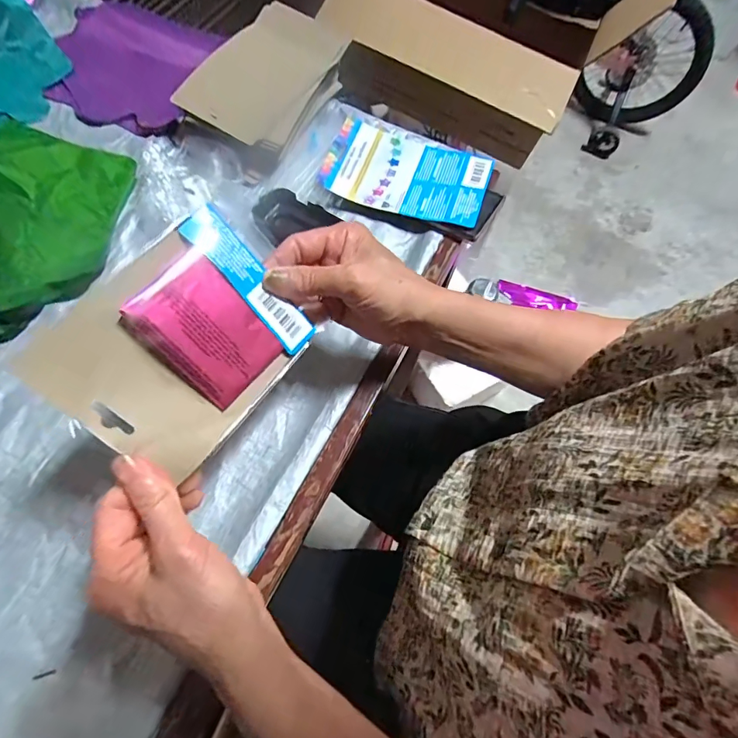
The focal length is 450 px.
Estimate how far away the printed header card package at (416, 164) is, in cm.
50.4
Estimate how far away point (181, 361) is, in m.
0.281
